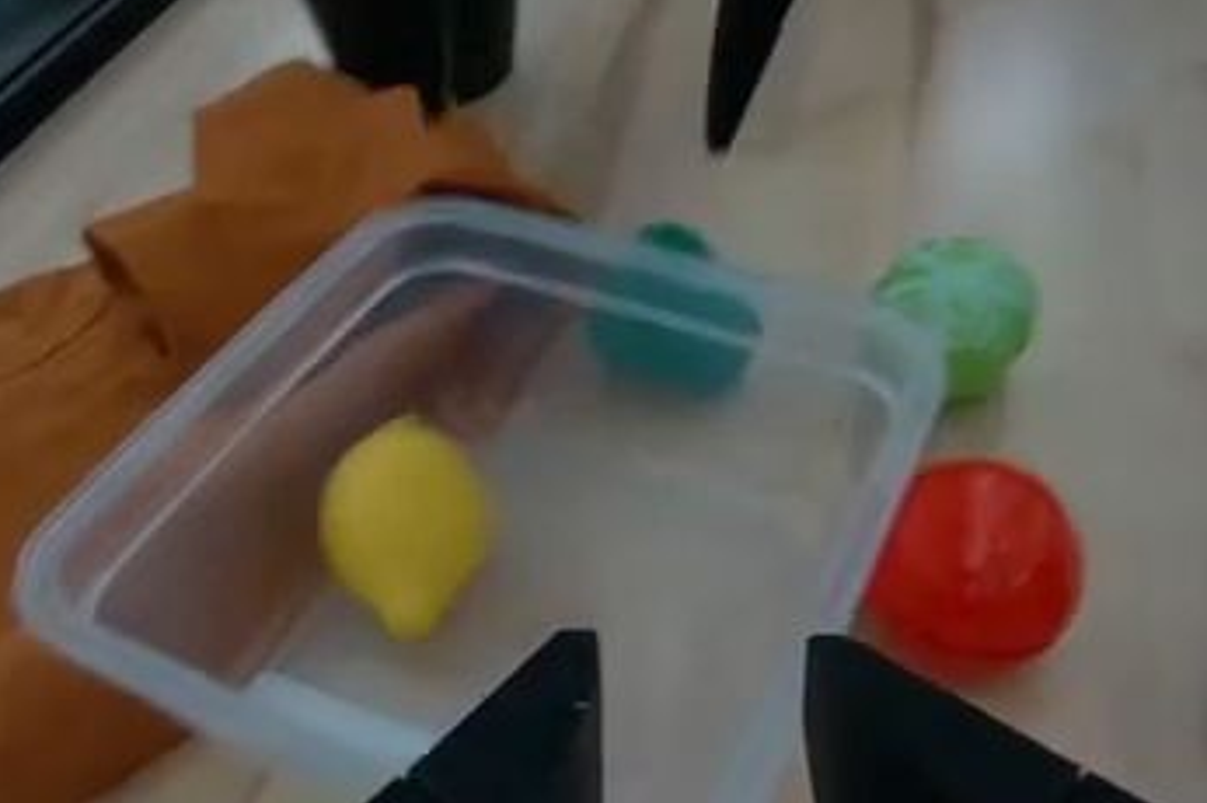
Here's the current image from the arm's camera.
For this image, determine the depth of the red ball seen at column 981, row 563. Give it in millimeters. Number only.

268

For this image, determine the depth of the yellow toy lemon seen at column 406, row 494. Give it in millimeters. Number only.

295

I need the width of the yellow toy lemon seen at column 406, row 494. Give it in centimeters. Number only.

4.6

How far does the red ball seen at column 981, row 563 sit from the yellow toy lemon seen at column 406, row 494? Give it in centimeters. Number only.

14.5

